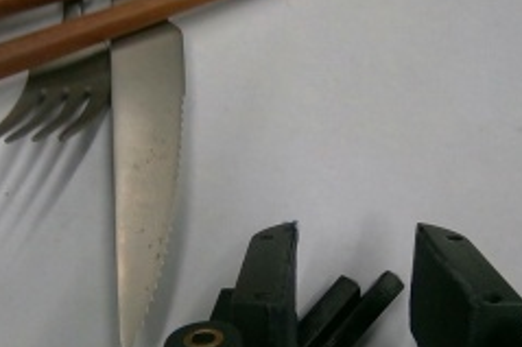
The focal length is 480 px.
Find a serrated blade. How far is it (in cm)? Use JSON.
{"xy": [149, 64], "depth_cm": 13.8}
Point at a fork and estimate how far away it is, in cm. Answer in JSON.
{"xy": [68, 86], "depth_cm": 13.4}
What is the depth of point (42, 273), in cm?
11.5
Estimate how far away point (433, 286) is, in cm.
8.7
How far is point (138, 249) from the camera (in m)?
0.114
